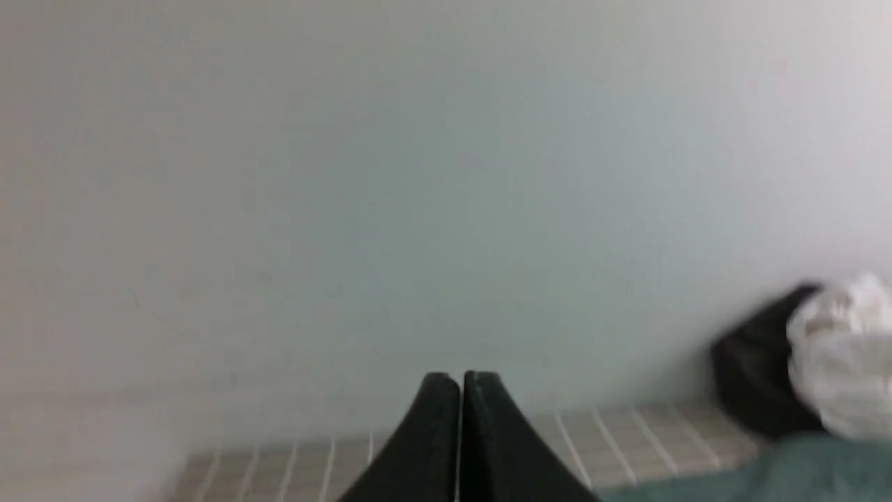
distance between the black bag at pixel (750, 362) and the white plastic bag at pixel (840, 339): 10.5 centimetres.
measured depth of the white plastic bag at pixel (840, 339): 67.0 centimetres.
